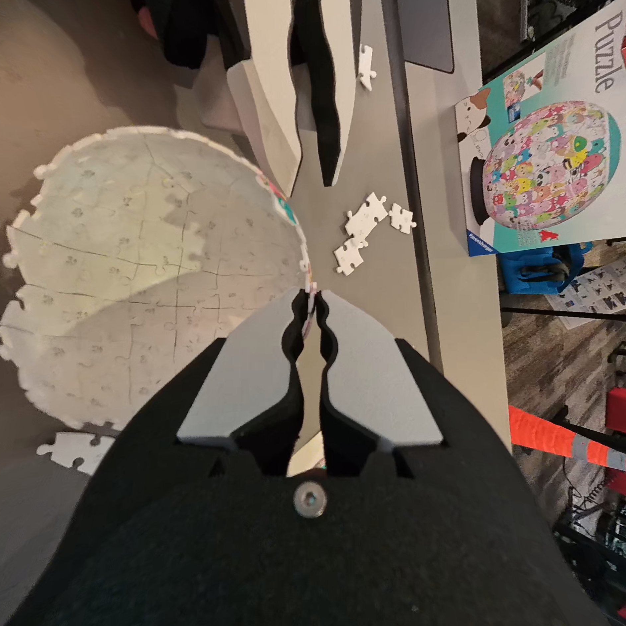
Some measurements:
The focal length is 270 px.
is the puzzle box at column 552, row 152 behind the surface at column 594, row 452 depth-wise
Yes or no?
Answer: No
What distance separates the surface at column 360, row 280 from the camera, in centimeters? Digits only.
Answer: 27.5
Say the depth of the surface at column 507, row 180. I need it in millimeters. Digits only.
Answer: 312
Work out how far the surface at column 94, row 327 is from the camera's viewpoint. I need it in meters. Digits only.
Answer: 0.138
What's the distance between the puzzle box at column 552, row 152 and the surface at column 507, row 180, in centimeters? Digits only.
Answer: 4.3
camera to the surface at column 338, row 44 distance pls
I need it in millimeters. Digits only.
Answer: 138
